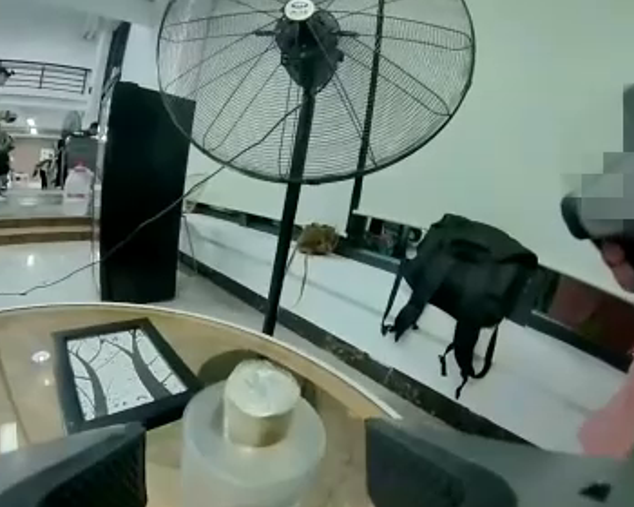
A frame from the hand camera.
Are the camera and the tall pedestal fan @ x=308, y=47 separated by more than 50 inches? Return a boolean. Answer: False
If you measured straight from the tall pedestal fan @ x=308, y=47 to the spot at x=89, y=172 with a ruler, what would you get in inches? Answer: Approximately 129.2 inches.
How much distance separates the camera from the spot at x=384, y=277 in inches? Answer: Depth: 52.8 inches.
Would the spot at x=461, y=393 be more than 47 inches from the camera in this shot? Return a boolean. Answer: False
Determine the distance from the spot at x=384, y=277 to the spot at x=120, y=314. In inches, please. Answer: It comes to 47.2 inches.
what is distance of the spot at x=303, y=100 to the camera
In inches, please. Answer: Estimated at 26.5 inches.
